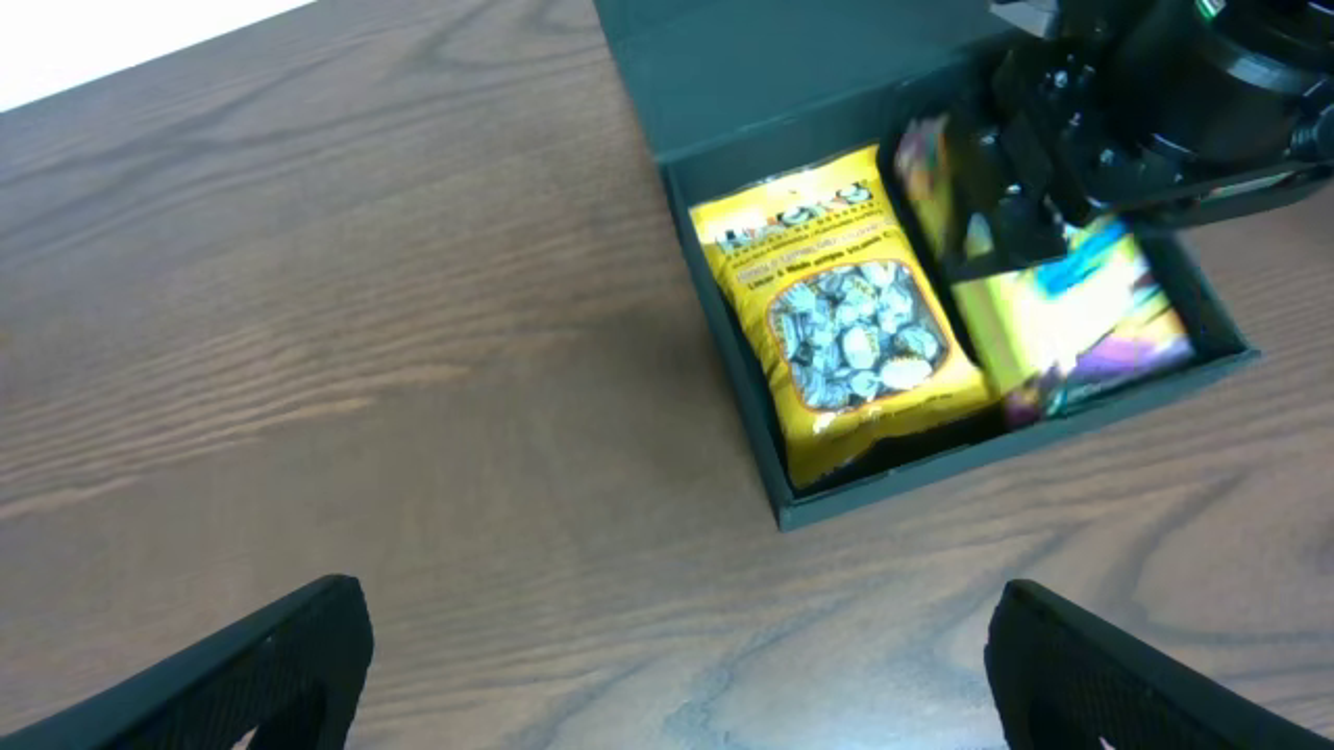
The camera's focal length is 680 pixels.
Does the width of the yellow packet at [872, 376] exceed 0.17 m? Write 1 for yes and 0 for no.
0
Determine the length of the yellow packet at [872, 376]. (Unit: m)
I'd guess 0.154 m.
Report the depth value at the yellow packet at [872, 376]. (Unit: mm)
Around 335 mm.
